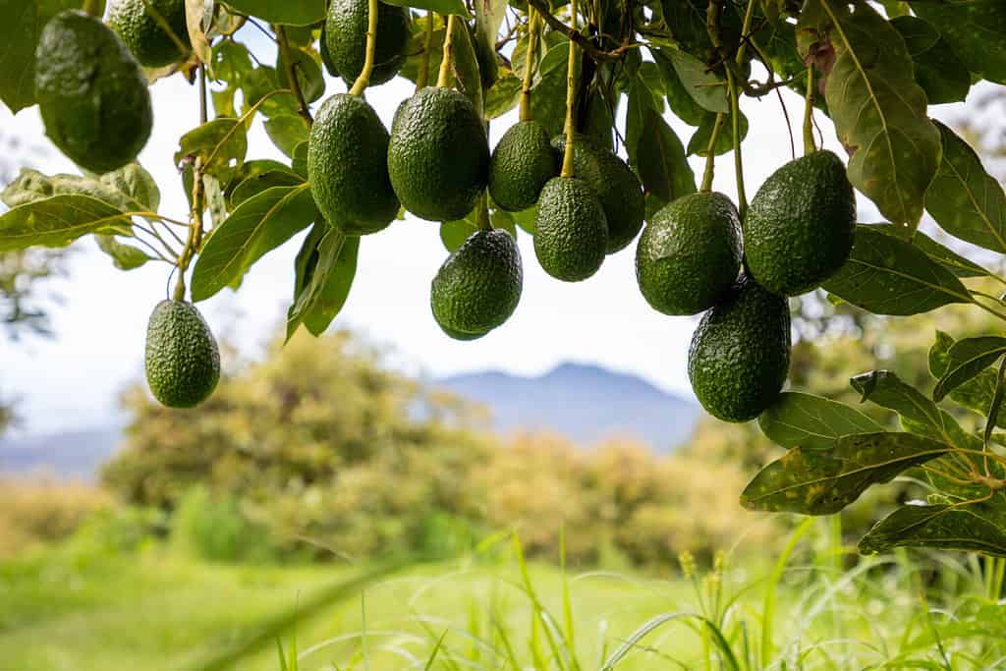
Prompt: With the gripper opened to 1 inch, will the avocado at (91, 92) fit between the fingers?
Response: No

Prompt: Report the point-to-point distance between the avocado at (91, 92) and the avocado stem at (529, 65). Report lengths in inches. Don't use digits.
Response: Thirteen inches

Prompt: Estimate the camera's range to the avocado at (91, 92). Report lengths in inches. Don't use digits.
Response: Twenty-five inches

